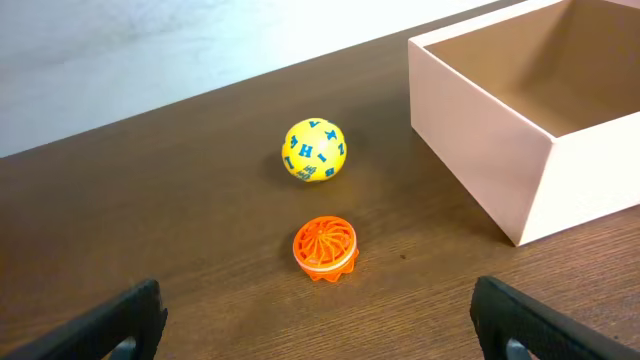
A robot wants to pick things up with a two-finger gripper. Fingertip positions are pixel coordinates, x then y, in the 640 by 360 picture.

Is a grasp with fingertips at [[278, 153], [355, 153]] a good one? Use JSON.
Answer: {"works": true}

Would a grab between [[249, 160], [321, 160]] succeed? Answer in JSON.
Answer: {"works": false, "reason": "finger_hits_object"}

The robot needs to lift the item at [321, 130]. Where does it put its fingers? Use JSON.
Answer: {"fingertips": [[278, 165], [353, 145]]}

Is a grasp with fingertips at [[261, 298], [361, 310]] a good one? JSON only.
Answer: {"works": false, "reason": "misses"}

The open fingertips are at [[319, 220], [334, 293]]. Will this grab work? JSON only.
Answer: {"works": true}

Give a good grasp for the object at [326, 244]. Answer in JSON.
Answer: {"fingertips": [[286, 269], [369, 237]]}

